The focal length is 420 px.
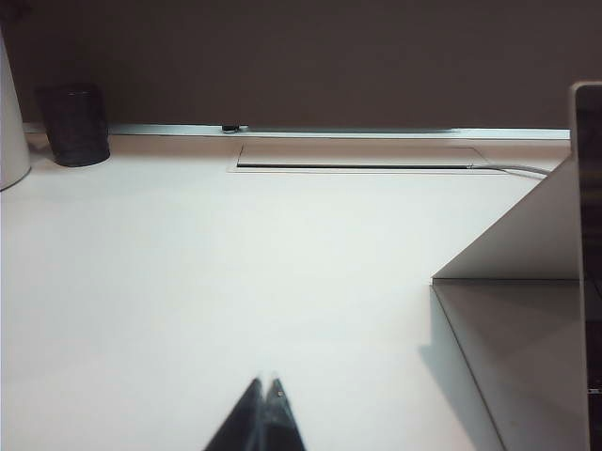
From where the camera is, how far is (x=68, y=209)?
0.455m

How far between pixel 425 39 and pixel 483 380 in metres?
0.512

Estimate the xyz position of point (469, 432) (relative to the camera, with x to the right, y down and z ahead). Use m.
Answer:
(0.092, 0.116, 0.242)

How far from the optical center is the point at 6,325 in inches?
11.88

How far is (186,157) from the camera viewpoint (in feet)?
1.974

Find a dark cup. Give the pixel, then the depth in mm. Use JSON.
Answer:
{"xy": [75, 124], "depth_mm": 534}

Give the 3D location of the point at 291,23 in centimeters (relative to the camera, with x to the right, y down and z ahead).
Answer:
(-2.3, -28.7, 60.0)

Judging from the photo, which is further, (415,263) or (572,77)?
(572,77)

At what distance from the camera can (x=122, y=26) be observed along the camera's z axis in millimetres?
591

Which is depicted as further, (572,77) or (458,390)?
(572,77)

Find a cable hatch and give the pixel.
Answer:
(356,156)

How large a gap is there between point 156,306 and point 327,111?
0.460 metres

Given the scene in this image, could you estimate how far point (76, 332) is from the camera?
299mm

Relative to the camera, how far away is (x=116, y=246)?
396mm

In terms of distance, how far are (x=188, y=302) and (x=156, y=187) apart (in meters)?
0.227

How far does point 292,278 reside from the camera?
36.2 cm

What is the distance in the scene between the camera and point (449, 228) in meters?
0.442

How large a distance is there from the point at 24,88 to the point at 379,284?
61.5cm
